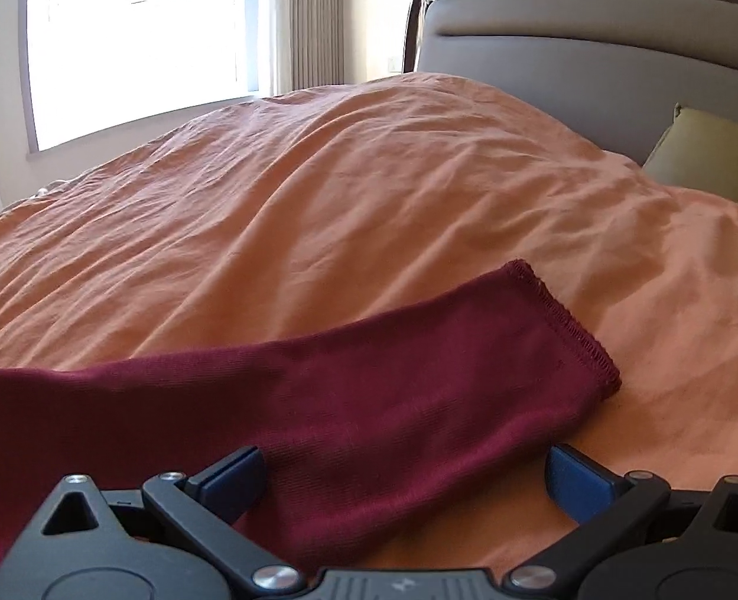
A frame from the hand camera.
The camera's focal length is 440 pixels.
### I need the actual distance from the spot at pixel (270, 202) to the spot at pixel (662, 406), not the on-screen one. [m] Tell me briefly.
approx 0.247 m

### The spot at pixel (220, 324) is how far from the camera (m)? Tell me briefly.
0.190 m or so.

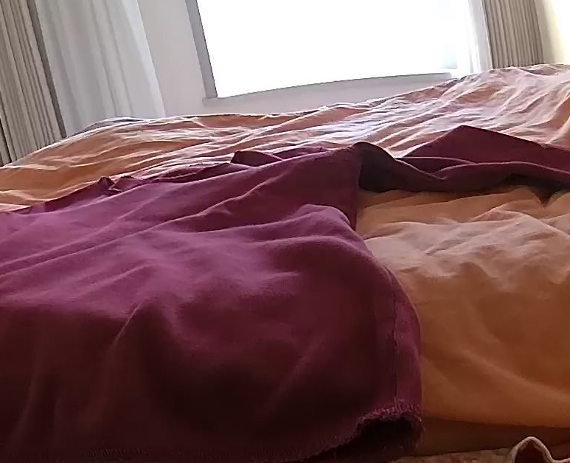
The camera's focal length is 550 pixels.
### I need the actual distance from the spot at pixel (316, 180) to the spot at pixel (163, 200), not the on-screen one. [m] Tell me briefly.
approx 0.153 m

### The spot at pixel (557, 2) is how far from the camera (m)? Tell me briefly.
2.314 m or so.

